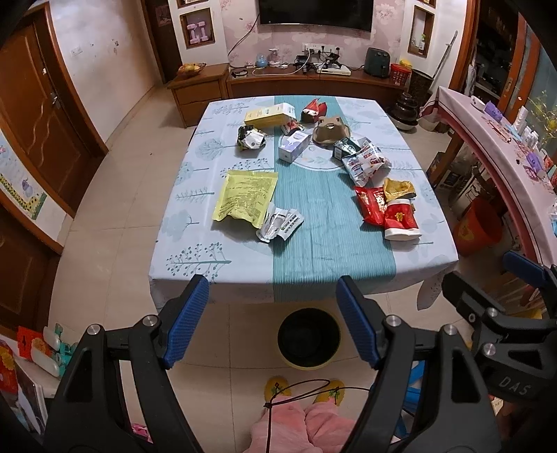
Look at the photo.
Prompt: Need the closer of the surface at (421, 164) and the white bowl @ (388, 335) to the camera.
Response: No white bowl in view

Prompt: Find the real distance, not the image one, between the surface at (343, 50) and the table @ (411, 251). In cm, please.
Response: 244.9 cm

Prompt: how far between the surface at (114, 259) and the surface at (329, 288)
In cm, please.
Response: 145.5 cm

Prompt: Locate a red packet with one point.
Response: (371, 206)

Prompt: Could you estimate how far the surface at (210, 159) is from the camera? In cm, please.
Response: 54.9 cm

